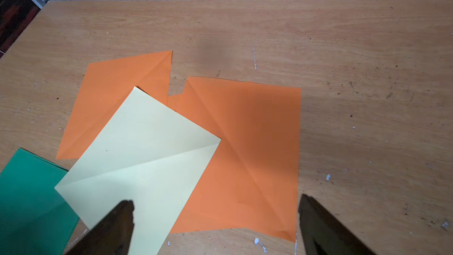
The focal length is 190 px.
Q: How much should the hand move in the plane at right angles to the fingers to point right at the green sheet at (15, 234)?
A: Left 287 millimetres; down 197 millimetres
Q: What's the distance from the claw tips to the orange paper at (245, 192)?
A: 166 millimetres
Q: The green sheet at (15, 234) is how far from the camera?
A: 275 millimetres
